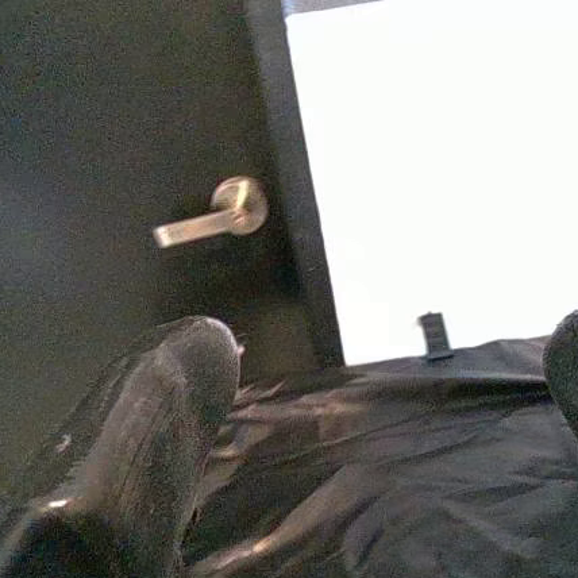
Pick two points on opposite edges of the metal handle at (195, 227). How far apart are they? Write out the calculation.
True size ≈ 13.7 cm
Opposite edges: (158, 246), (263, 194)
Apparent size = sqrt((263 - 158)^2 + (246 - 194)^2) = 117 px
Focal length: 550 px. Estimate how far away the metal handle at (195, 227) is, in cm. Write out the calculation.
Depth = focal length * true size / apparent size = 550 * 13.7 / 117 = 64.4 cm
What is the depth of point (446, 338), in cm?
61.3
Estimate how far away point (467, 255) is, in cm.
58.6
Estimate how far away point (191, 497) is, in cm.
8.0
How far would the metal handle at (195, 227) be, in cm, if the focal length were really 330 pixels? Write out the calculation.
Depth = focal length * true size / apparent size = 330 * 13.7 / 117 = 38.6 cm
